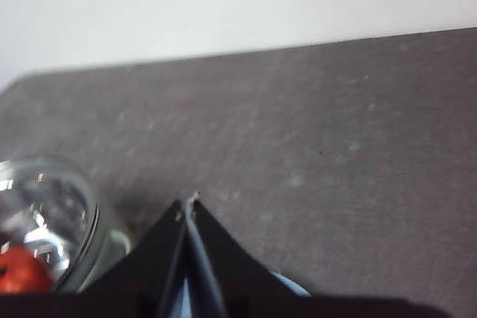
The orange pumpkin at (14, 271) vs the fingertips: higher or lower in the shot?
Lower
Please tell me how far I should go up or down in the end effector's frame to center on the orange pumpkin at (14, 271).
Down 8 in
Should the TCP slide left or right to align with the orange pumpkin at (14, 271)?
Left
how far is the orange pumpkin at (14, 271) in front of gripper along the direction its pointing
9 in
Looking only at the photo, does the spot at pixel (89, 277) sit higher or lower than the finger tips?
Lower
